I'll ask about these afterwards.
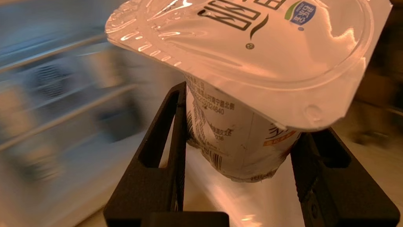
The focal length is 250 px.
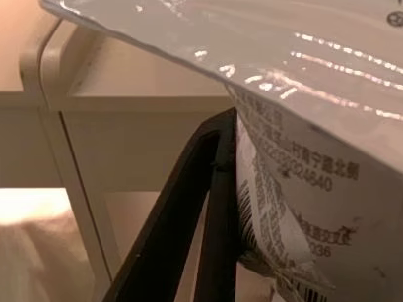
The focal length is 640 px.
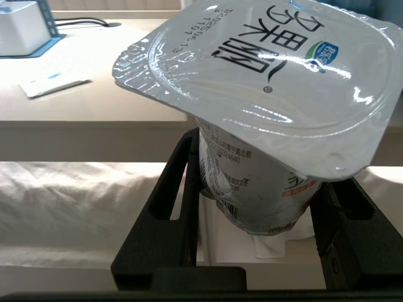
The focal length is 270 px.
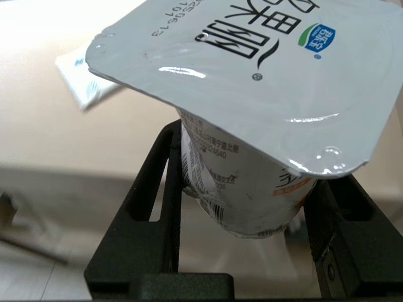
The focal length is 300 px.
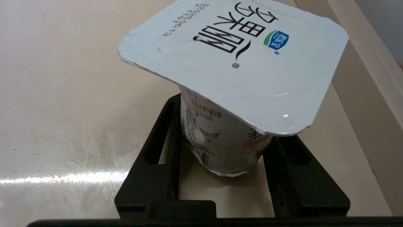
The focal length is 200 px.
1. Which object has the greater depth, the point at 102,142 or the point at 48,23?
the point at 48,23
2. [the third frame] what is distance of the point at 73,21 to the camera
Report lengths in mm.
~982 mm
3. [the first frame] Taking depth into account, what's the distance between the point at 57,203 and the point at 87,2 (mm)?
~436 mm
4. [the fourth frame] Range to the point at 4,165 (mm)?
~315 mm
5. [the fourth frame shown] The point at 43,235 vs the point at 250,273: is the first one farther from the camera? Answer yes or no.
yes
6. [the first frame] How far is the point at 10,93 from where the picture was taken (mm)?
~480 mm
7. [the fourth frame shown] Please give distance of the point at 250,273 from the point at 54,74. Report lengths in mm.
~564 mm
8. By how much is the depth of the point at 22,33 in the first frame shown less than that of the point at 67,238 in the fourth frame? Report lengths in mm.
244 mm
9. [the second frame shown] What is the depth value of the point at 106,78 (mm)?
~505 mm
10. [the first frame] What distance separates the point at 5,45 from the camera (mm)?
~536 mm
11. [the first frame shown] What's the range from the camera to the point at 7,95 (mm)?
~475 mm
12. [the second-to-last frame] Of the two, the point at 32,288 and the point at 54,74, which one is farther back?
the point at 32,288
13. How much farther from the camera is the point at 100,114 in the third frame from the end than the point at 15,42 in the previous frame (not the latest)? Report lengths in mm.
77 mm
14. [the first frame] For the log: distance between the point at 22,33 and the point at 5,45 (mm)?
~41 mm
